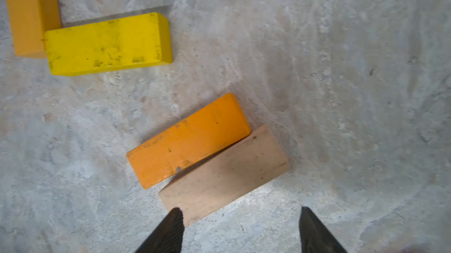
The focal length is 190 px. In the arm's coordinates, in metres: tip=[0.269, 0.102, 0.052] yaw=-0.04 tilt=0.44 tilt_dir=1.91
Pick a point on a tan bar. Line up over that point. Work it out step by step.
Tan bar: at (224, 174)
Going straight down, the gripper lands at: (246, 188)
Gap right in the image: about -0.015 m
Gap up in the image: about 0.008 m
Image right, in the arm's axes = (cos(yaw), sin(yaw)) = (cos(-0.04), sin(-0.04)) = (0.999, -0.040)
Image up, in the arm's axes = (-sin(yaw), cos(yaw)) = (0.040, 0.999)
Move = gap right * image right + gap up * image up = -0.015 * (0.999, -0.040) + 0.008 * (0.040, 0.999) = (-0.015, 0.009) m
Target = tip + move = (0.269, 0.102) + (-0.015, 0.009) = (0.254, 0.111) m
Length of the move = sqrt((-0.015)^2 + 0.009^2) = 0.017 m
Already lined up (within 0.02 m)? 0.017 < 0.02, so yes
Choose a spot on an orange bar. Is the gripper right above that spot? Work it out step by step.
Orange bar: at (188, 139)
Going straight down, the gripper lands at: (246, 188)
Gap right in the image: about -0.040 m
Gap up in the image: about 0.029 m
Image right, in the arm's axes = (cos(yaw), sin(yaw)) = (cos(-0.04), sin(-0.04)) = (0.999, -0.040)
Image up, in the arm's axes = (-sin(yaw), cos(yaw)) = (0.040, 0.999)
Move = gap right * image right + gap up * image up = -0.040 * (0.999, -0.040) + 0.029 * (0.040, 0.999) = (-0.039, 0.031) m
Target = tip + move = (0.269, 0.102) + (-0.039, 0.031) = (0.230, 0.133) m
Length of the move = sqrt((-0.039)^2 + 0.031^2) = 0.050 m
Lined up (within 0.02 m)? 0.050 >= 0.02, so no
